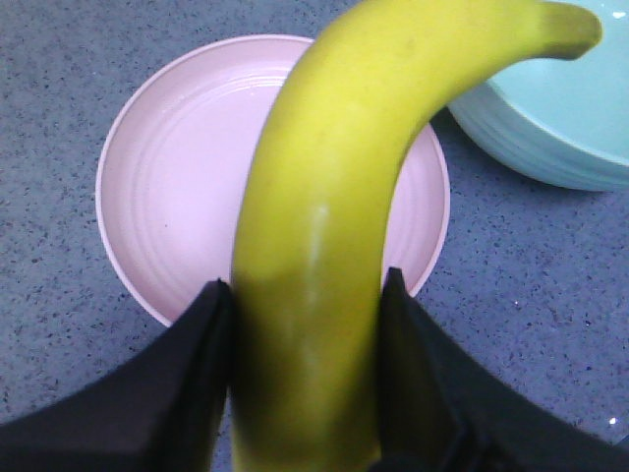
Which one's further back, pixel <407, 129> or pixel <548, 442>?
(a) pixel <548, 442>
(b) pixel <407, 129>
b
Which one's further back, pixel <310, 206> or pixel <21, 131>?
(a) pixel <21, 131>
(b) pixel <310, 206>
a
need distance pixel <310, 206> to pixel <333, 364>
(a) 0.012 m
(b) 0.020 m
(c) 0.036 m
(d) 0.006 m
c
